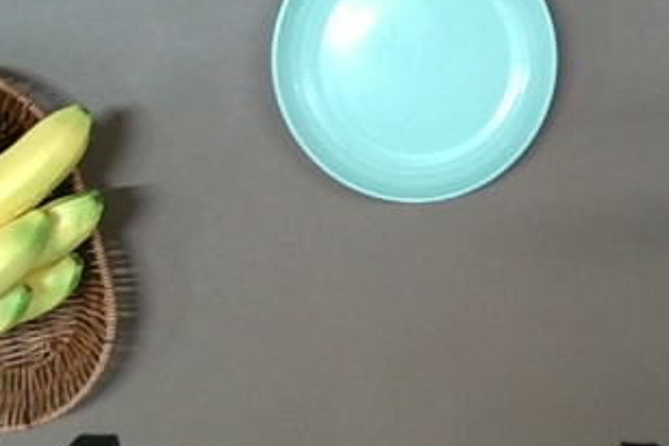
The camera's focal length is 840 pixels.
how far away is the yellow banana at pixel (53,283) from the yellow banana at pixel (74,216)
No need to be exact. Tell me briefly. I get 2 inches.
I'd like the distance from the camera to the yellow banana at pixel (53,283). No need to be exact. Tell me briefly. Close to 23 inches.
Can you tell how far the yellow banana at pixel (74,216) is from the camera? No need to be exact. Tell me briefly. Depth: 23 inches.
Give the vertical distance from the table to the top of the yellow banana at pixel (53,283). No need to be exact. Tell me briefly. Its top is 2 inches up.
